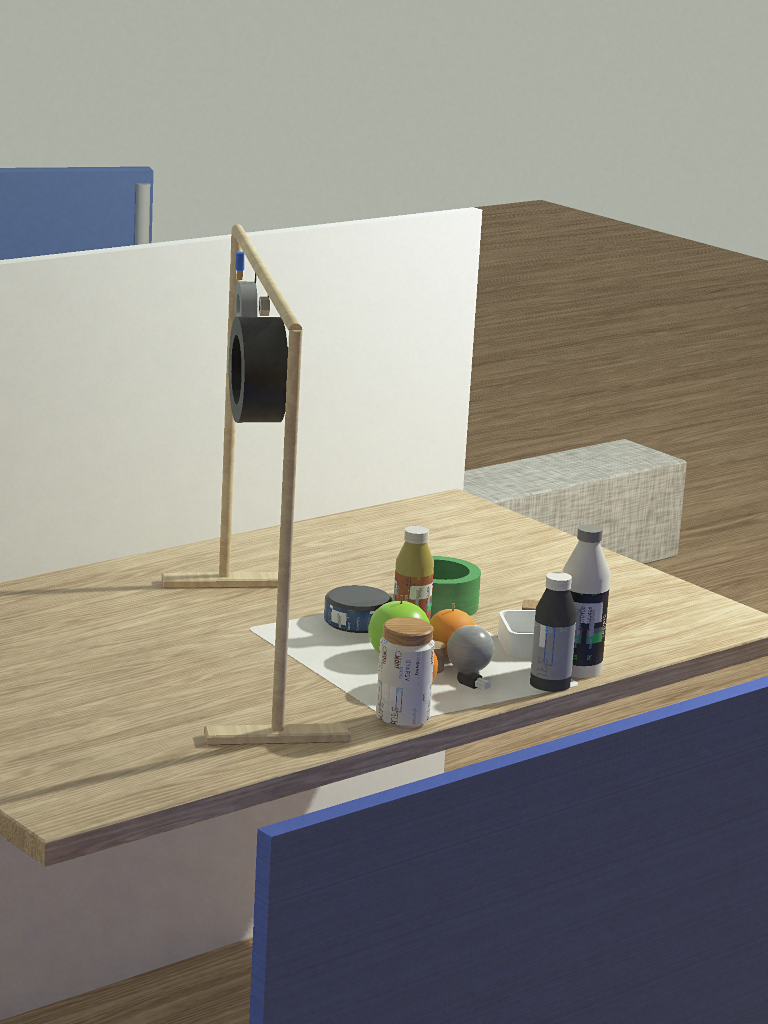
how far away is the plug seen at [472, 680] from the camera in this shot
Report lengths in cm.
Answer:
291
What's the straight distance from the plug seen at [472, 680] over to the jar seen at [405, 672] (cm)?
Answer:
17
Find the distance between pixel [246, 363] and pixel [422, 767]. Report lengths in cm.
Answer:
127
How far away does pixel [422, 767] sit from the point where this was shot (cm)?
Answer:
377
More than 200 cm between the camera and the jar seen at [405, 672]? (yes/no)
Answer:
Yes.
ok so pixel [436, 662] and pixel [553, 397], which one is further away from the camera in this shot
Answer:
pixel [553, 397]
So how far away from us is pixel [246, 363] in this picture (cm)?
Answer:
265
